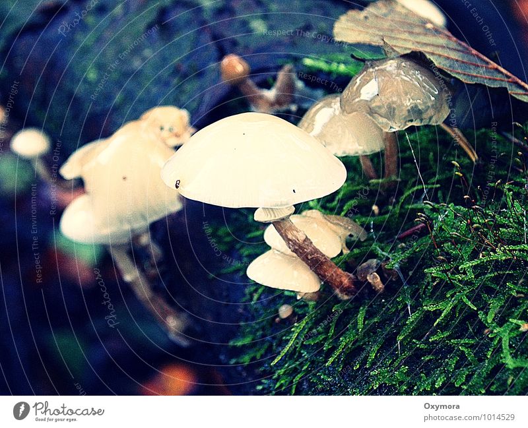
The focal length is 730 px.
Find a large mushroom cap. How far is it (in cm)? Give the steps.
Position in the image: (254, 164)
Endpoints: (167, 163), (344, 165)
Apparent size = √((344 - 167)² + (165 - 163)²) = 177 px
Actual size ≈ 4.5 cm
Depth = focal length × actual size / apparent size = 730 × 4.5 / 177 = 18.6 cm
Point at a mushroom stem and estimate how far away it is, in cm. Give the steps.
Position in the image: (149, 295)
Endpoints: (111, 246), (187, 345)
Apparent size = √((187 - 111)² + (345 - 246)²) = 125 px
Actual size ≈ 4.2 cm
Depth = focal length × actual size / apparent size = 730 × 4.2 / 125 = 24.5 cm
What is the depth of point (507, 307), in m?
0.201
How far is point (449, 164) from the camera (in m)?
0.239
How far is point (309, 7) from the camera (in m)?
0.260
